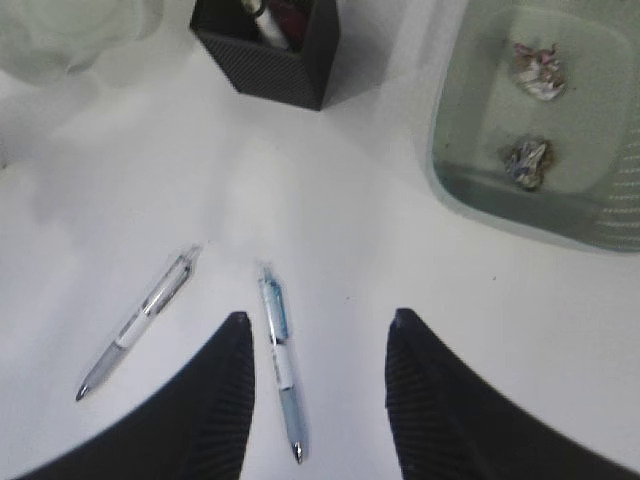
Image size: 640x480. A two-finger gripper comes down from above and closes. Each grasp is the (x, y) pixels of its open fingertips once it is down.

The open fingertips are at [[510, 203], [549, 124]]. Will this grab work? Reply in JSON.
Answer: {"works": true}

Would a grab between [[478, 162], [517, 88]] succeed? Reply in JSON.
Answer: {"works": false, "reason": "misses"}

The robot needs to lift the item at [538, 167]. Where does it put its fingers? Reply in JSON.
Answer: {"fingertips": [[512, 202], [548, 125]]}

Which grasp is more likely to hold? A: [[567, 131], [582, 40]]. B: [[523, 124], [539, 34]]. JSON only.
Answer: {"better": "B", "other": "misses"}

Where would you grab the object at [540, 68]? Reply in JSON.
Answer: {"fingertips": [[502, 33], [560, 119]]}

